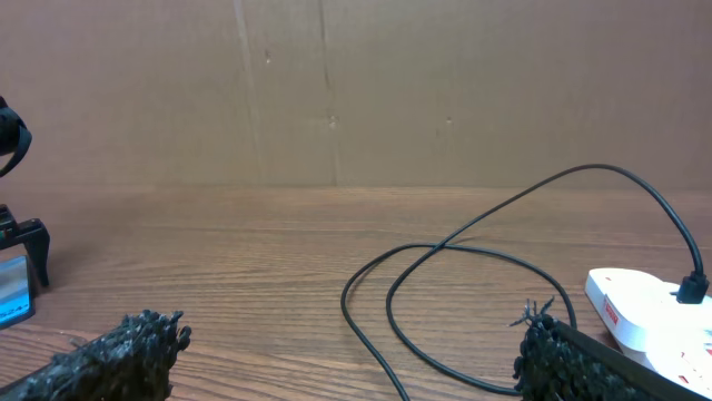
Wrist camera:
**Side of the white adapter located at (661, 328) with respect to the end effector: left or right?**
right

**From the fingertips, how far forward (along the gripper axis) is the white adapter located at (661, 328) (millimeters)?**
125

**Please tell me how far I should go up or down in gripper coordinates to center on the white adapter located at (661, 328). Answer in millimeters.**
down 120

